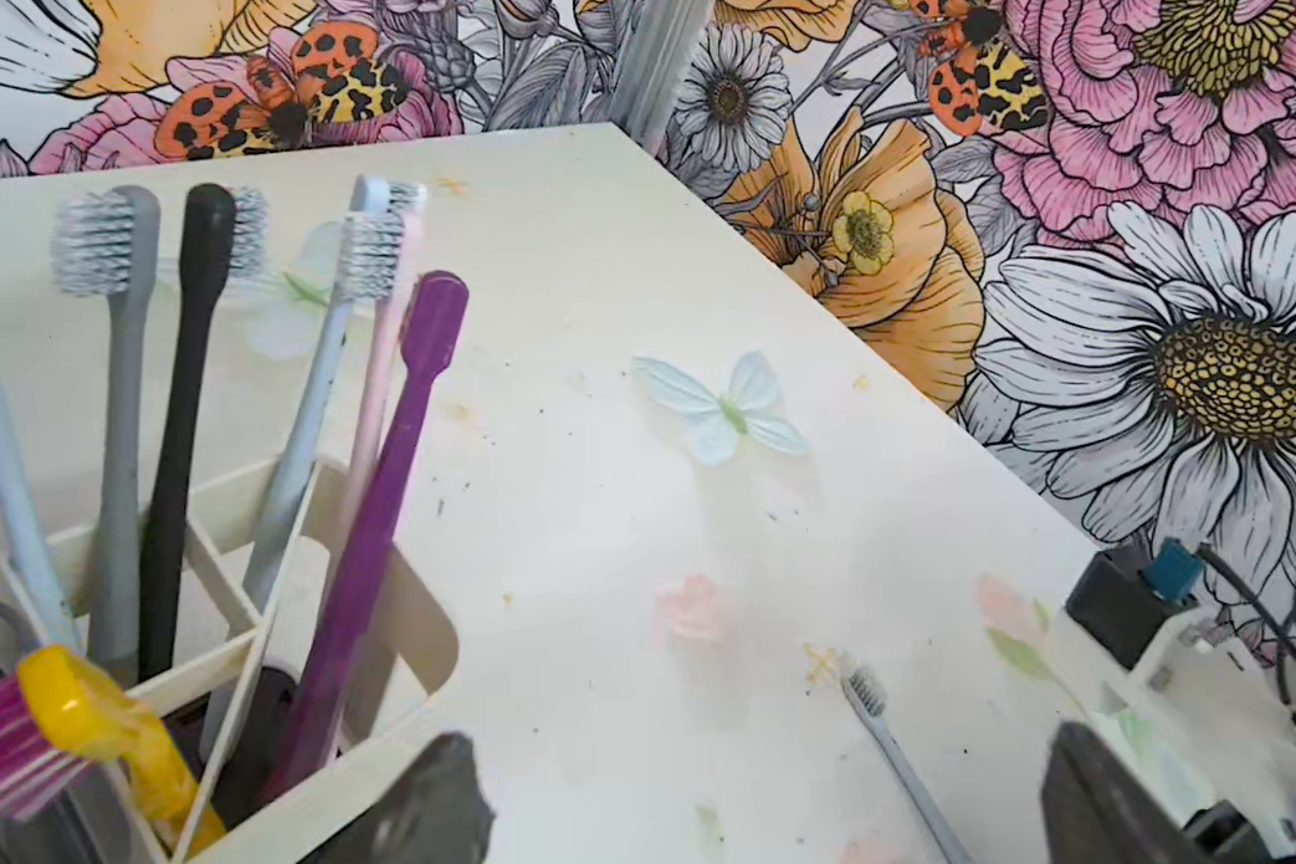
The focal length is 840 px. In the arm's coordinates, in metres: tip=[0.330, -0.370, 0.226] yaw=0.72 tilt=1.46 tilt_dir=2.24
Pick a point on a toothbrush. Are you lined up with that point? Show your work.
Toothbrush: at (103, 246)
Where the gripper would land, going straight down: below the image
Offset right in the image ≈ -0.124 m
Offset up in the image ≈ 0.093 m
Image right, in the arm's axes = (cos(yaw), sin(yaw)) = (cos(0.72), sin(0.72)) = (0.752, 0.659)
Image up, in the arm's axes = (-sin(yaw), cos(yaw)) = (-0.659, 0.752)
Move = offset right × image right + offset up × image up = -0.124 × (0.752, 0.659) + 0.093 × (-0.659, 0.752) = (-0.155, -0.012) m
New position = tip + move = (0.330, -0.370) + (-0.155, -0.012) = (0.175, -0.382) m
Length of the move = √((-0.155)² + (-0.012)²) = 0.155 m
Lined up (within 0.02 m)? 0.155 ≥ 0.02, so no
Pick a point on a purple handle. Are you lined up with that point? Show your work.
Purple handle: at (435, 313)
Where the gripper would land, going straight down: below the image
Offset right in the image ≈ -0.067 m
Offset up in the image ≈ 0.124 m
Image right, in the arm's axes = (cos(yaw), sin(yaw)) = (cos(0.72), sin(0.72)) = (0.752, 0.659)
Image up, in the arm's axes = (-sin(yaw), cos(yaw)) = (-0.659, 0.752)
Move = offset right × image right + offset up × image up = -0.067 × (0.752, 0.659) + 0.124 × (-0.659, 0.752) = (-0.132, 0.049) m
New position = tip + move = (0.330, -0.370) + (-0.132, 0.049) = (0.198, -0.321) m
Length of the move = √((-0.132)² + 0.049²) = 0.141 m
Lined up (within 0.02 m)? 0.141 ≥ 0.02, so no
